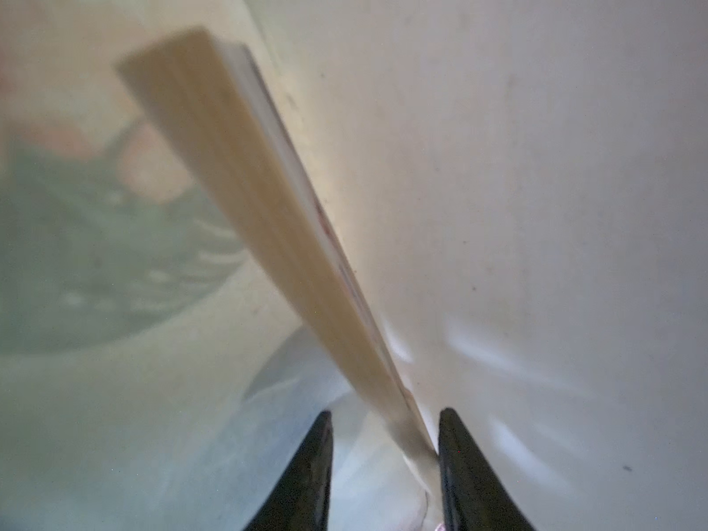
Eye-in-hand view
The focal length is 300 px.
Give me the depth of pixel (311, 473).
Maybe 8 centimeters.

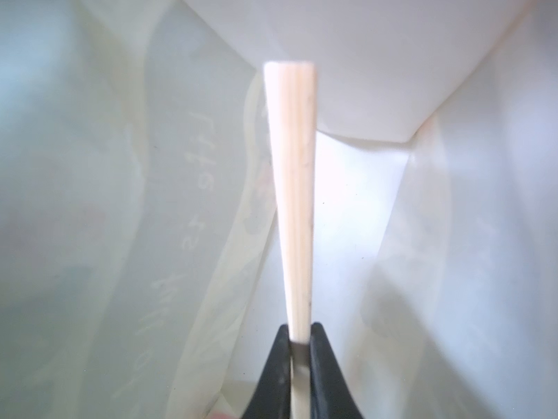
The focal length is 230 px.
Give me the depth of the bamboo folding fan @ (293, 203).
Maybe 7 centimeters.

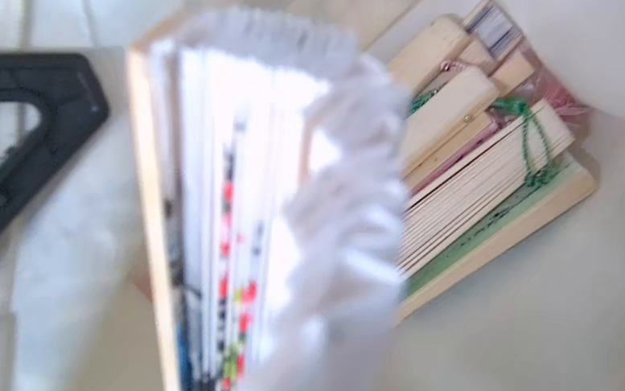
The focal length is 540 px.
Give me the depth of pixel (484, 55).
Maybe 26 centimeters.

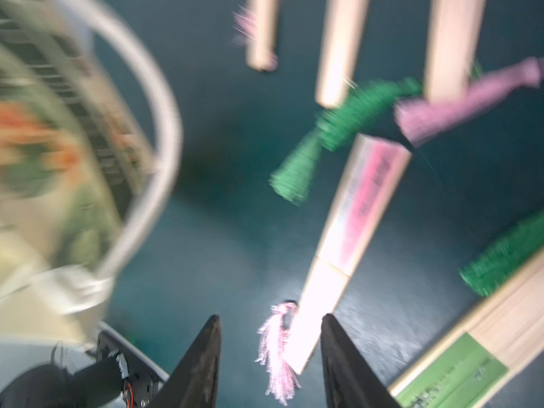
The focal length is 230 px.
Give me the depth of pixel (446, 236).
Maybe 18 centimeters.

